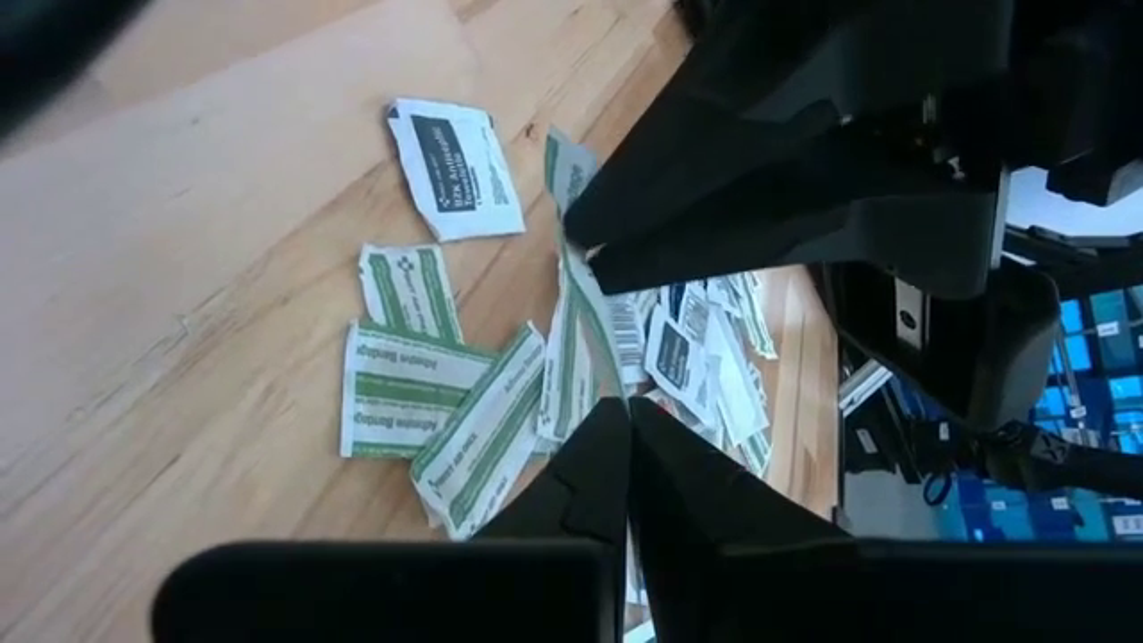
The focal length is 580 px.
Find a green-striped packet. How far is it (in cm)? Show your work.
Pixel: (406, 288)
Edges: (410, 247), (410, 331)
Size in the image = 331 - 247 = 84 px
True size ≈ 2.9 cm
Depth = focal length · true size / size in the image = 580 · 2.9 / 84 = 20.0 cm
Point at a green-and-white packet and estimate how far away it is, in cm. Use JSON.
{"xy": [470, 463], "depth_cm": 18.9}
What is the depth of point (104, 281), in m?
0.124
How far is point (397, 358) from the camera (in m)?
0.178
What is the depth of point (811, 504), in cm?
45.5
